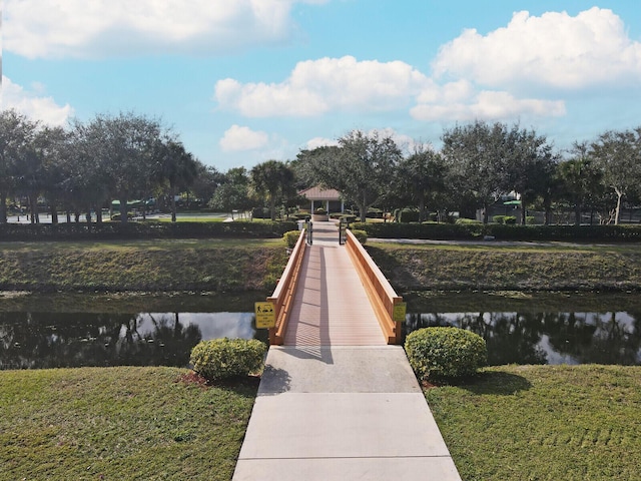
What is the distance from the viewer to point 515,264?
22.2 meters

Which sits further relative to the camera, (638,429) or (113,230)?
(113,230)

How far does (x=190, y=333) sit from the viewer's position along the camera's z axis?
563 inches

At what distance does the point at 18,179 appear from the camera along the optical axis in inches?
1056

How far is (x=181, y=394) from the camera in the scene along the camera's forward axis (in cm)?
780

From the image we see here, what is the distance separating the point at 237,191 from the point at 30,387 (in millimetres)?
38734

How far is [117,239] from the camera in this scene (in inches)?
1056

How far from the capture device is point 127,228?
1086 inches

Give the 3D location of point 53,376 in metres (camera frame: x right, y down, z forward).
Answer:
(-4.89, 2.49, 8.80)

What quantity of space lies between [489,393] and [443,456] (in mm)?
2276

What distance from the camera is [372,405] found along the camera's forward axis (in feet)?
23.9

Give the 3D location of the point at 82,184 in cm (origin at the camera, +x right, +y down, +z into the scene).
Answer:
(-1348, -315, 2722)

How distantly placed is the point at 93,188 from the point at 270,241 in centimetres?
1082

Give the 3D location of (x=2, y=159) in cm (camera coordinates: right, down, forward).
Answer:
(-1763, -447, 2664)

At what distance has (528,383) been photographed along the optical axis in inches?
328

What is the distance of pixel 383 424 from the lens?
669 cm

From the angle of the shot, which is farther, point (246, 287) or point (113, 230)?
point (113, 230)

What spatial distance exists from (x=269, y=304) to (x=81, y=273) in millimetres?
14947

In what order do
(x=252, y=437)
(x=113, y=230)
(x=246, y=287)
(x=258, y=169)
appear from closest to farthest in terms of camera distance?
1. (x=252, y=437)
2. (x=246, y=287)
3. (x=113, y=230)
4. (x=258, y=169)

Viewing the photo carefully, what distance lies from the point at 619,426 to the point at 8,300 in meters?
20.1

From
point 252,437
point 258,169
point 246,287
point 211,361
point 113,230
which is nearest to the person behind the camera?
point 252,437

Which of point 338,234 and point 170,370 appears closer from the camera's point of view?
point 170,370

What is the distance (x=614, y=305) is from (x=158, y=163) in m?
26.0
